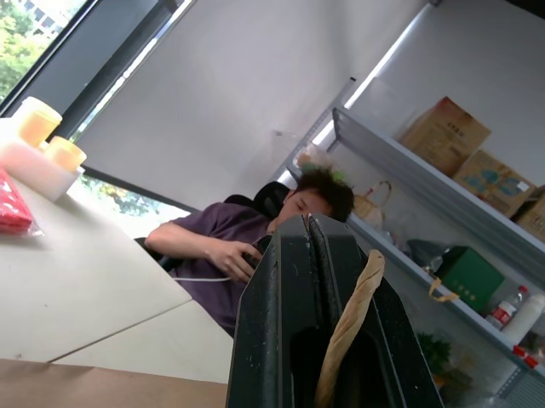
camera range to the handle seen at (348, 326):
6 cm
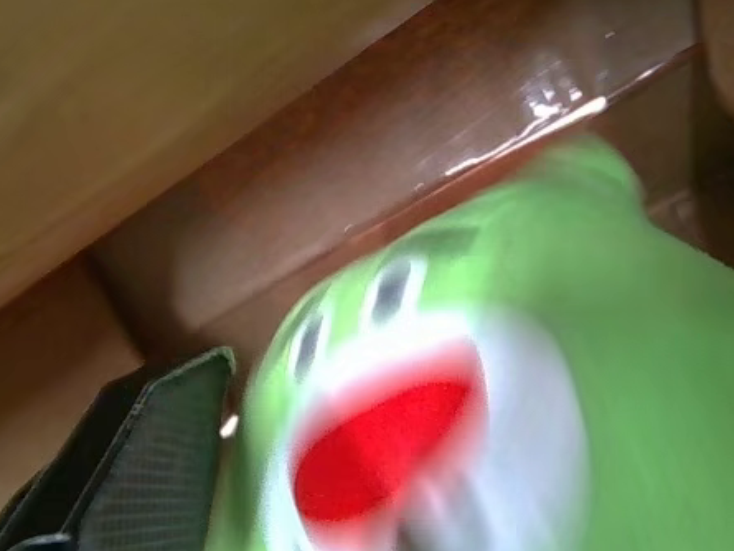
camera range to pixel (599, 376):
8 cm
